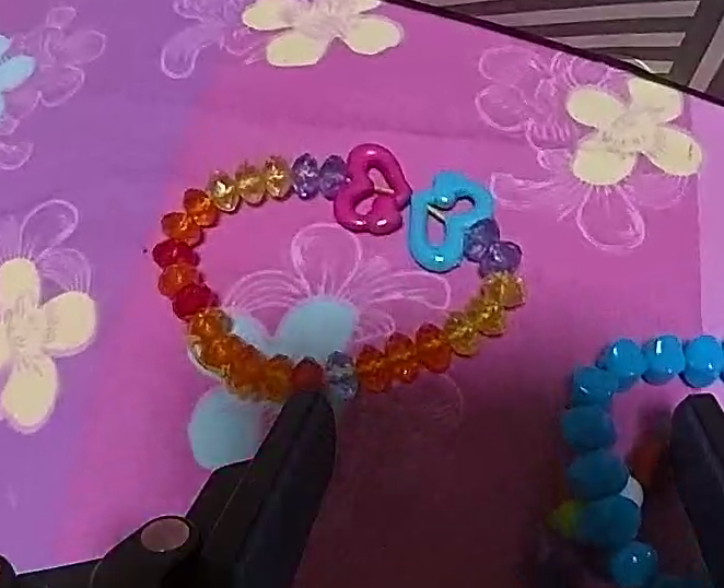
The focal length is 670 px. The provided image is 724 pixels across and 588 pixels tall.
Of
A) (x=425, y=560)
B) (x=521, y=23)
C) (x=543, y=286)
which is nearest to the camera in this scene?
(x=425, y=560)

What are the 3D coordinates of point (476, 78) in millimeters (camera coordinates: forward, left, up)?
(166, -28, 56)

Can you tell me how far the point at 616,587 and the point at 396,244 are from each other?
0.085 meters

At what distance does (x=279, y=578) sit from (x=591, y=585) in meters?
0.063

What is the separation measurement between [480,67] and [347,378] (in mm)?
89

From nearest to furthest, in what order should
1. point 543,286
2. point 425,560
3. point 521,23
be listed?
point 425,560
point 543,286
point 521,23

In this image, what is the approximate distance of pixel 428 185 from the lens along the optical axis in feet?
0.503

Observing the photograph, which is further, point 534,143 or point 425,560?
point 534,143

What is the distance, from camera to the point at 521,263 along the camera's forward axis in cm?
14.4

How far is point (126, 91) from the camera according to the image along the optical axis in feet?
0.570

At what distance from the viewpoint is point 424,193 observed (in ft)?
0.486

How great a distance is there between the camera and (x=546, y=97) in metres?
0.162

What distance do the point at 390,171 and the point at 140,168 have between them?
6.4cm

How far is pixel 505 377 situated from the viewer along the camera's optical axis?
13.4cm

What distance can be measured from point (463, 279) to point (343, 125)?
5.0 cm

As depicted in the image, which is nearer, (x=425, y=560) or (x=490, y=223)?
(x=425, y=560)

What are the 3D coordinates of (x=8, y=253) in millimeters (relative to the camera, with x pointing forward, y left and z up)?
(156, 92, 9)

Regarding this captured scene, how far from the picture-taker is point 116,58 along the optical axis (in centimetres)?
17.9

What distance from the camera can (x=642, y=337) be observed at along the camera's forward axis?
0.134 meters

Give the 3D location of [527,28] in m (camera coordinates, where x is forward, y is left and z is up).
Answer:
(0.165, -0.042, 0.070)

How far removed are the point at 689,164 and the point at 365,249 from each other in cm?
8.3

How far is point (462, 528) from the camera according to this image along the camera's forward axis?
0.402 feet

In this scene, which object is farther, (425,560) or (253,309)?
(253,309)
